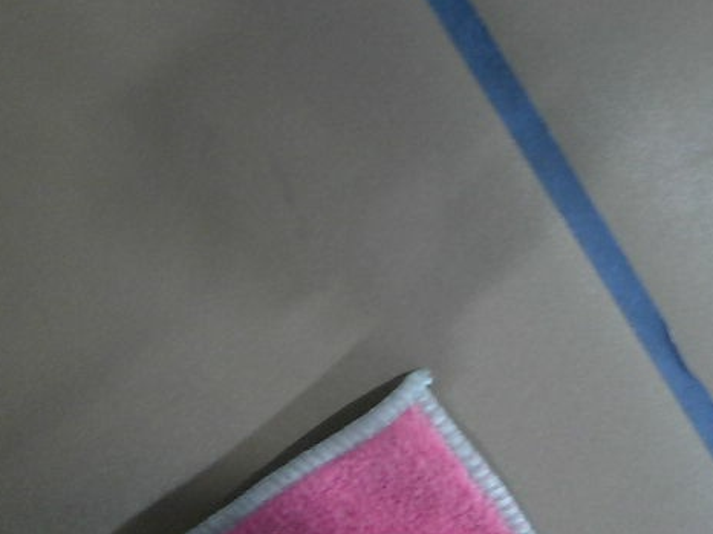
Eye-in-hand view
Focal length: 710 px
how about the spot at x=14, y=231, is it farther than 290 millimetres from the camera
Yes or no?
No
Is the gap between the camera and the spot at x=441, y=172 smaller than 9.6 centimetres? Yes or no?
No
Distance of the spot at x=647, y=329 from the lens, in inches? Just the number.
8.4
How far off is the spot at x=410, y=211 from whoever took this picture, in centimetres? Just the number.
19.8
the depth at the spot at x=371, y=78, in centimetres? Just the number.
19.0
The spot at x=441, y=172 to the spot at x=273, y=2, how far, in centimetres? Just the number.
6.3
